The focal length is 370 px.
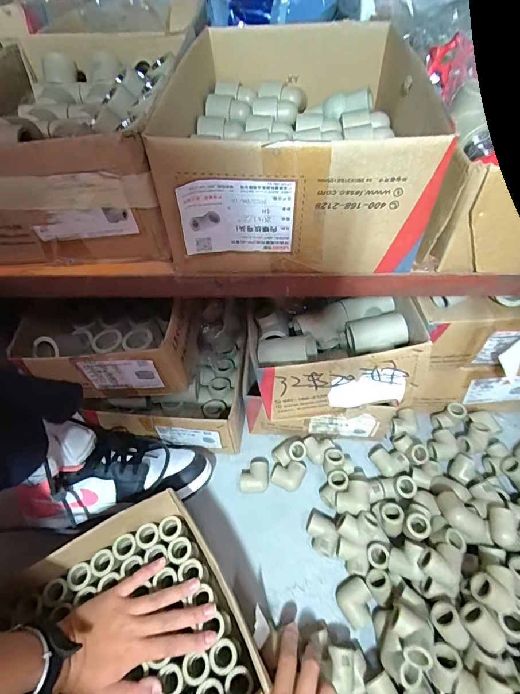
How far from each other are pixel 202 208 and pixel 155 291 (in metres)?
0.103

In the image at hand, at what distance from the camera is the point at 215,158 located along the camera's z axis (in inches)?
10.11

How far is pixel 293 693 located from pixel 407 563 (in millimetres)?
188

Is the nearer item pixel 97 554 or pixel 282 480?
pixel 97 554

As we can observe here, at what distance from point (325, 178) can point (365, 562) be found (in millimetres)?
449

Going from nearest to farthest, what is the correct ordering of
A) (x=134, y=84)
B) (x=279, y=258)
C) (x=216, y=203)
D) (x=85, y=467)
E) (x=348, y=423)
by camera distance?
(x=216, y=203) < (x=279, y=258) < (x=134, y=84) < (x=85, y=467) < (x=348, y=423)

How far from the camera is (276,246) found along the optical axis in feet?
1.051

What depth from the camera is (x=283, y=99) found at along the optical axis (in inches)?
17.38

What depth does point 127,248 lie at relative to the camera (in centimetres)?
36.1

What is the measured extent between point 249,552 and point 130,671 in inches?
7.30

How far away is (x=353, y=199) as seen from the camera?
28.1cm

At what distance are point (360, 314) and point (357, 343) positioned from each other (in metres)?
0.050

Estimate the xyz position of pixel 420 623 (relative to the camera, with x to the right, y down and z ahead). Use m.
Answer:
(0.167, 0.287, 0.386)

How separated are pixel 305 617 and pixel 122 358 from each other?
385mm

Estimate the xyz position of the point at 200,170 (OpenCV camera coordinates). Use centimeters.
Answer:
(-4.3, -12.6, 26.6)

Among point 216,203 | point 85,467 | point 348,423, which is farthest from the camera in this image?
point 348,423

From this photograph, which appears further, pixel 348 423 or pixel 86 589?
pixel 348 423

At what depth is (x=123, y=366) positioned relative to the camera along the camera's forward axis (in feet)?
1.455

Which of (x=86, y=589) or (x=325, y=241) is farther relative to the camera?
(x=86, y=589)

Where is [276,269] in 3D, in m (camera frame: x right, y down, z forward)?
(0.016, -0.071, 0.342)

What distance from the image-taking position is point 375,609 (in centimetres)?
45.5

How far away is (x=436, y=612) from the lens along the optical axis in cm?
39.8

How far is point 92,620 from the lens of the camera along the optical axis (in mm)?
381
